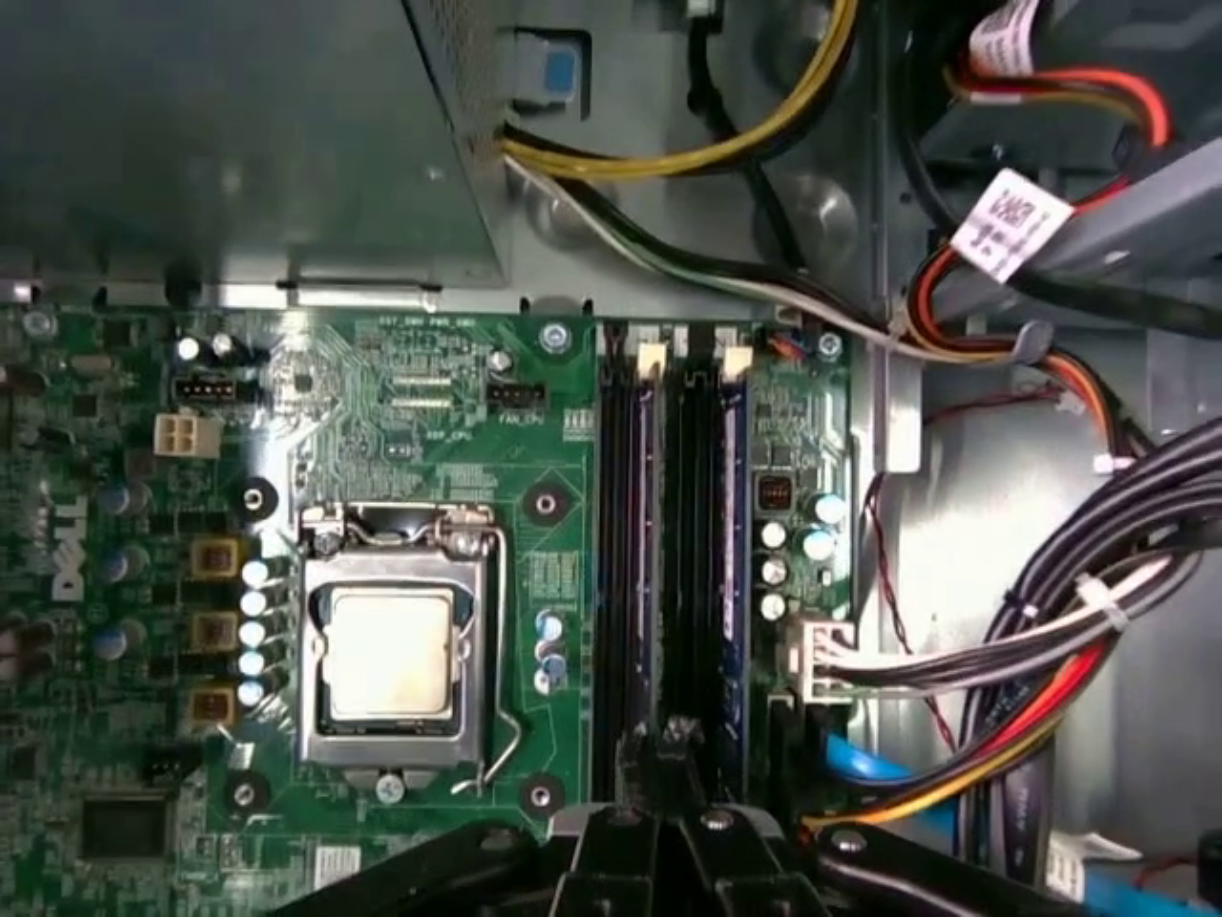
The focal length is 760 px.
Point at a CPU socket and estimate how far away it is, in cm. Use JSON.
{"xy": [396, 616], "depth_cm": 18.8}
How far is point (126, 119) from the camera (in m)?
0.114
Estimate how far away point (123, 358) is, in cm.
19.3
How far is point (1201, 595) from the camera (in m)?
0.221
